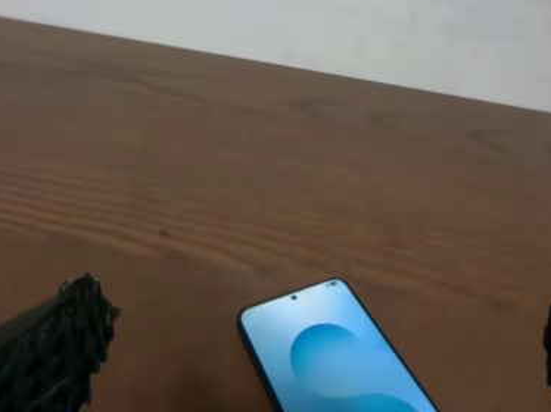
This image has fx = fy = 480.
(1) What planar nudge makes the fingers point straight at the phone in millimetres?
Solution: Right by 3 mm, then down by 149 mm.
(2) Estimate how much forward motion is left before the fingertips come level with the phone. Answer in millimetres.
Solution: 108 mm.
